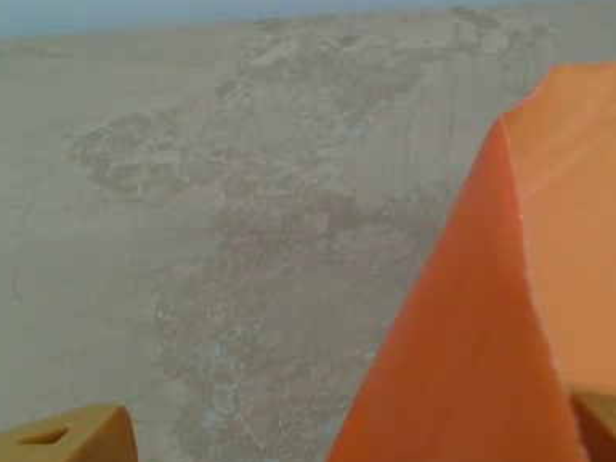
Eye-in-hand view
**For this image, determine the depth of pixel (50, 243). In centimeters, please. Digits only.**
32.7

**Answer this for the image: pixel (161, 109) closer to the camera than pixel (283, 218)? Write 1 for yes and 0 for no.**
0

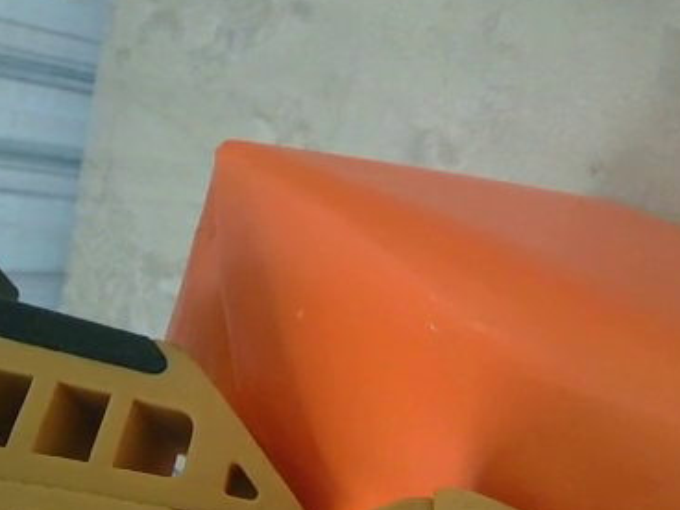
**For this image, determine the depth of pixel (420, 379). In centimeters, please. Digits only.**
10.2

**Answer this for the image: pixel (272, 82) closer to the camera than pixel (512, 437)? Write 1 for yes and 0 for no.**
0

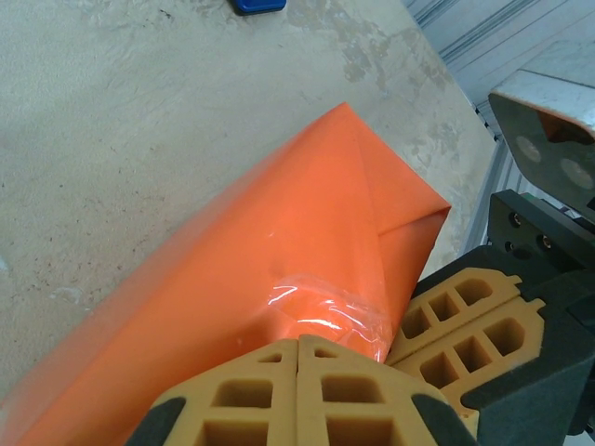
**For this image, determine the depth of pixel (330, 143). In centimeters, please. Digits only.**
12.7

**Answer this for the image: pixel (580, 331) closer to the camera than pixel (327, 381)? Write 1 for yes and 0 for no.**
0

